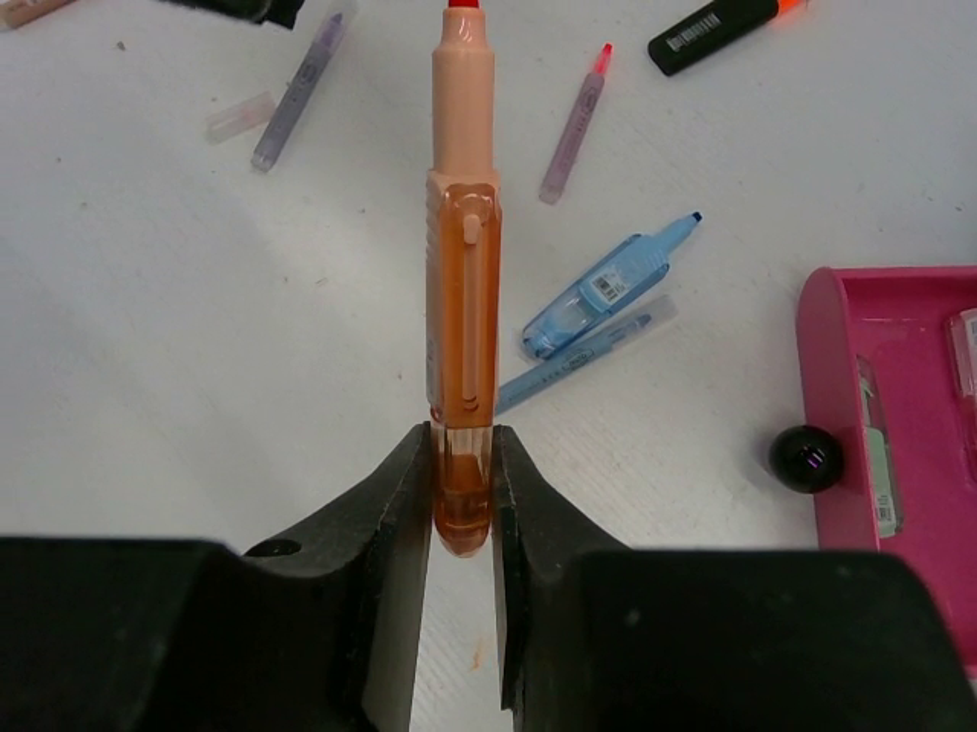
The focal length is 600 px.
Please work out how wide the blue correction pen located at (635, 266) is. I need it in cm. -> 2.6cm
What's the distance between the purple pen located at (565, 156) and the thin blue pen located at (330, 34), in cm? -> 16.0cm
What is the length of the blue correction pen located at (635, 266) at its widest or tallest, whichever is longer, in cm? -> 11.8cm
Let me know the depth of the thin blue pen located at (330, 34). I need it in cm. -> 34.9cm
